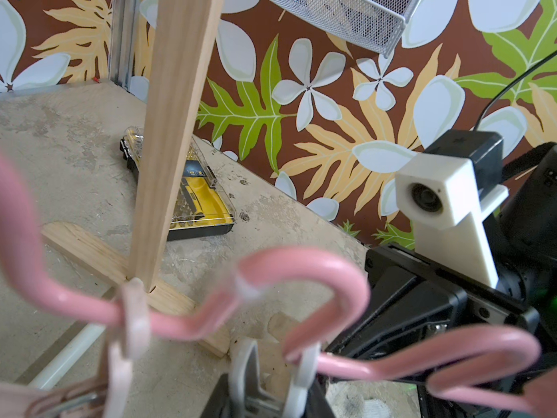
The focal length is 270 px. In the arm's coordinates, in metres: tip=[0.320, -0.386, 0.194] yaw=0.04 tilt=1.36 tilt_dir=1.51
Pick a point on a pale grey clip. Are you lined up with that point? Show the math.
Pale grey clip: pixel (252, 411)
Where the gripper would land if lowered straight down: (268, 387)
Gap right in the image ~ -0.007 m
Gap up in the image ~ -0.010 m
Image right, in the arm's axes = (cos(yaw), sin(yaw)) = (cos(0.04), sin(0.04)) = (0.999, 0.040)
Image up, in the arm's axes = (-sin(yaw), cos(yaw)) = (-0.040, 0.999)
Move = gap right * image right + gap up * image up = -0.007 * (0.999, 0.040) + (-0.010) * (-0.040, 0.999) = (-0.007, -0.010) m
Goal = tip + move = (0.320, -0.386) + (-0.007, -0.010) = (0.313, -0.396) m
Length of the move = sqrt((-0.007)**2 + (-0.010)**2) = 0.012 m
Lined up (within 0.02 m)? 0.012 < 0.02, so yes
